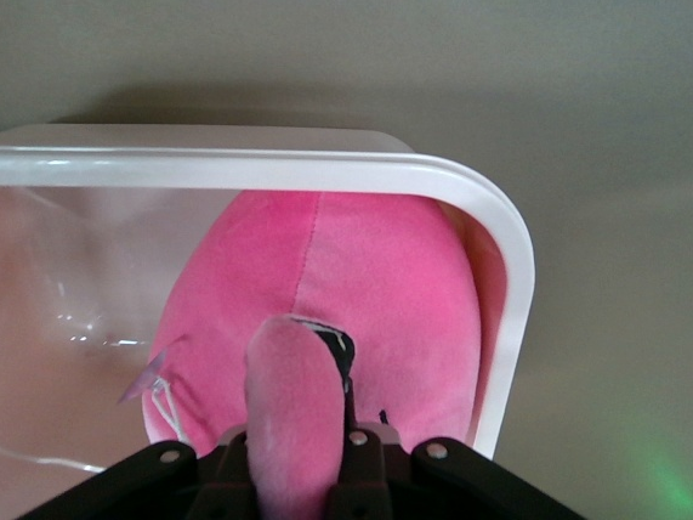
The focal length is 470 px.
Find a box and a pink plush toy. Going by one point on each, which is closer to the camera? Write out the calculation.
Box: at (81, 219), depth ≈ 33.0 cm
Pink plush toy: at (373, 265), depth ≈ 17.5 cm
Compare the depths: 17.5 < 33.0
Closer to the camera: pink plush toy
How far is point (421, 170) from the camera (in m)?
0.173
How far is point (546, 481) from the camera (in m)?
0.469
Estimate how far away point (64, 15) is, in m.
0.268
